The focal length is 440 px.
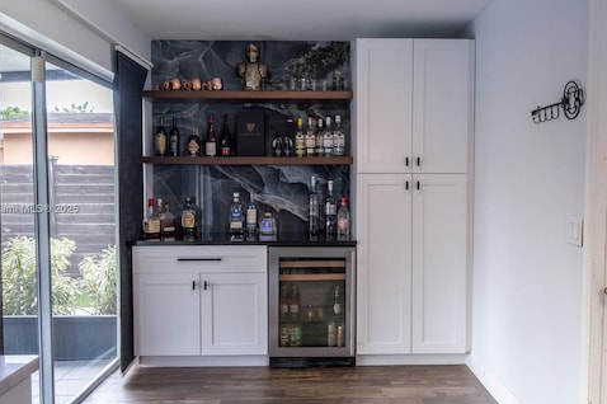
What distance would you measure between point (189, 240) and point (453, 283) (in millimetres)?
1882

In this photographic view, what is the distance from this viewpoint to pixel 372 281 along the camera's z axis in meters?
3.08

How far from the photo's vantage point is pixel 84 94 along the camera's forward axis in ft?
8.91

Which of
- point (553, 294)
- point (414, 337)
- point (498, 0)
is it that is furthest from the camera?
point (414, 337)

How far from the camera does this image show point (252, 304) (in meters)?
3.10

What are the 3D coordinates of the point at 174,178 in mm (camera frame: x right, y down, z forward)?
(-1016, -184, 3558)

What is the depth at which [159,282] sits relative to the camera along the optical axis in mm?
3102

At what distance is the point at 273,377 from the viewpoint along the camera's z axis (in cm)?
295

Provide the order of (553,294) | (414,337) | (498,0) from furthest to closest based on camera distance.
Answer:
(414,337), (498,0), (553,294)

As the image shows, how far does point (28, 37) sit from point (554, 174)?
252 cm

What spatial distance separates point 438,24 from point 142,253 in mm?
2616

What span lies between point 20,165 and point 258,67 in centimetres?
180

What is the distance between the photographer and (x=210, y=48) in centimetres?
354

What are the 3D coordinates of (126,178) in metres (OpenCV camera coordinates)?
(-1.17, -0.15, 3.00)

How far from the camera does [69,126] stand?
2.59m

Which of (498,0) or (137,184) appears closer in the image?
(498,0)

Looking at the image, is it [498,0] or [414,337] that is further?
[414,337]

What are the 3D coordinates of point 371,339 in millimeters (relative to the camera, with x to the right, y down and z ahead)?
(480, 971, 3082)

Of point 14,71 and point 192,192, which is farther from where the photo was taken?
point 192,192

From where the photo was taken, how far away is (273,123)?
348cm

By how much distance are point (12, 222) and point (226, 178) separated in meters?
1.66

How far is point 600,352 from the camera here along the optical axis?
1.70 metres

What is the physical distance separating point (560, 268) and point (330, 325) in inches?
66.0
